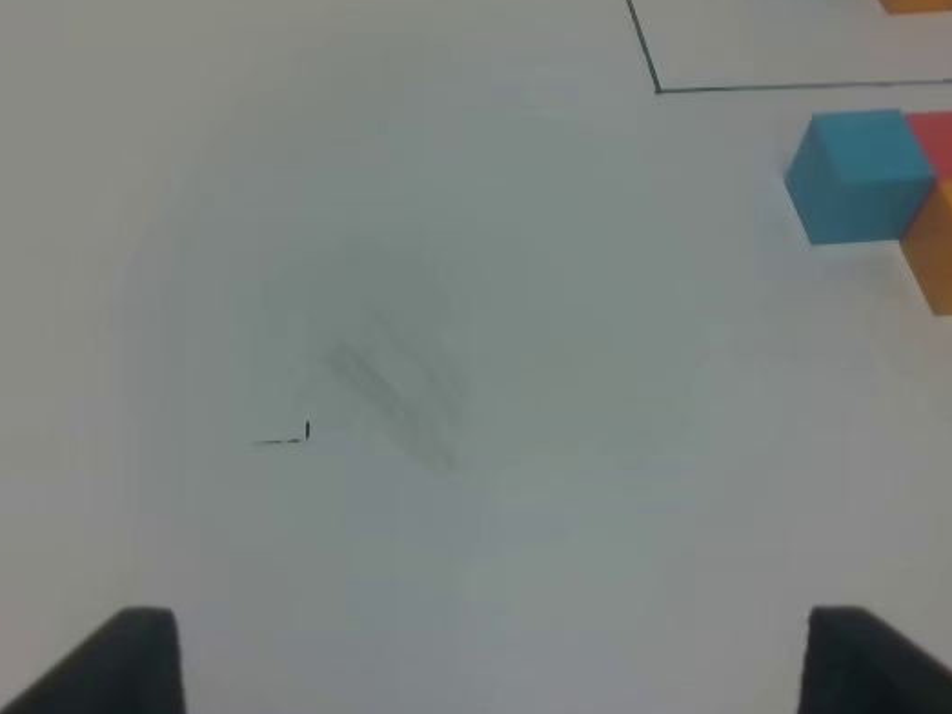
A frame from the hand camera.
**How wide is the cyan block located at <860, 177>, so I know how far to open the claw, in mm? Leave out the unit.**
60

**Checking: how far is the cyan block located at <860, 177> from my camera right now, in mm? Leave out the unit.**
435

